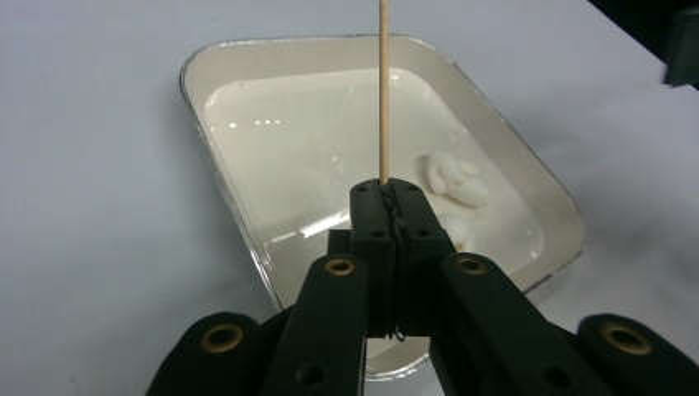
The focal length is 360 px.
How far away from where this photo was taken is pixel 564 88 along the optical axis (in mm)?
278

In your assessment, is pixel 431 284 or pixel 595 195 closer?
pixel 431 284

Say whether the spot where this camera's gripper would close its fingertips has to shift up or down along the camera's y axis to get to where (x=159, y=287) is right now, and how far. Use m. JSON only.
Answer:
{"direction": "down", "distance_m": 0.022}

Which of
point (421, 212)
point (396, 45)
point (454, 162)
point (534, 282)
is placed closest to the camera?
point (421, 212)

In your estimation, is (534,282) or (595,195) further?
(595,195)

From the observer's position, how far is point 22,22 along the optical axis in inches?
5.93

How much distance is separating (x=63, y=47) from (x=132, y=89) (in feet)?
0.12

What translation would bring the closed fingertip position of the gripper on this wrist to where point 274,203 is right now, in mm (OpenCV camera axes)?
(-39, -4, 27)

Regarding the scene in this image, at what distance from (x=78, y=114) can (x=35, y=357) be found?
0.287ft

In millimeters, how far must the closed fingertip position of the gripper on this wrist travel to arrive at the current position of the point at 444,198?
66

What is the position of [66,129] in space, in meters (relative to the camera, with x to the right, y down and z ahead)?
(-0.104, -0.025, 0.131)

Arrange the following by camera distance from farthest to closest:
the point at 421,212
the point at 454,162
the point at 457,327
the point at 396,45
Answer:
the point at 396,45 > the point at 454,162 > the point at 421,212 > the point at 457,327

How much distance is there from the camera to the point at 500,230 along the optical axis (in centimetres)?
16.9

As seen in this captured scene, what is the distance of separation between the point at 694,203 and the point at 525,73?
146mm

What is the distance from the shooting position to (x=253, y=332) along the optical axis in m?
0.06

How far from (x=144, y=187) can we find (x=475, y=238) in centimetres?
13.7

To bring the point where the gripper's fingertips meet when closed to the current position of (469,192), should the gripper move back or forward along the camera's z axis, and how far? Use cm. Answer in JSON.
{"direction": "forward", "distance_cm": 5.2}

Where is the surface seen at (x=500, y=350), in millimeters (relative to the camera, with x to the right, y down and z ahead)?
(21, 21, 49)

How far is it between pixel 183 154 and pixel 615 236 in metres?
0.23

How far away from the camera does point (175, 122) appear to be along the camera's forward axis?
0.15 meters

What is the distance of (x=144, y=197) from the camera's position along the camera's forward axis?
0.13 m

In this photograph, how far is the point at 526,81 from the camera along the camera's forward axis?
263mm

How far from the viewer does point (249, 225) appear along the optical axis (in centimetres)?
12.8

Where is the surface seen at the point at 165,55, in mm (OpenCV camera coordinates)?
(-85, -67, 166)

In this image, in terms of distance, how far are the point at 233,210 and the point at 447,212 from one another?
9.7 cm

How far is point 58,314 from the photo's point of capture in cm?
10.0

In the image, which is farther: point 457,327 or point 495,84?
point 495,84
